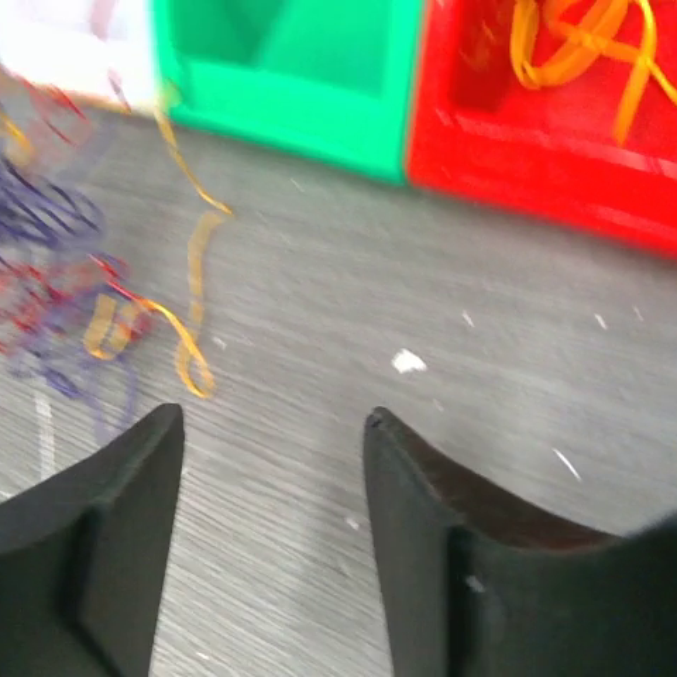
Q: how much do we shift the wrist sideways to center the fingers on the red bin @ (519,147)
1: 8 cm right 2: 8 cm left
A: 1: 8 cm right
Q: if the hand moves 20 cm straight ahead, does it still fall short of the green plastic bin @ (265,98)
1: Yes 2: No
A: 2: No
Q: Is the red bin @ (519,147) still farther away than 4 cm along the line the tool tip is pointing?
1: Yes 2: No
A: 1: Yes
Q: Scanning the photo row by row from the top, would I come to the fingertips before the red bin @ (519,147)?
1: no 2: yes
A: 1: no
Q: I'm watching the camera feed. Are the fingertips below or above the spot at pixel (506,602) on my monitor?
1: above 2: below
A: 1: above
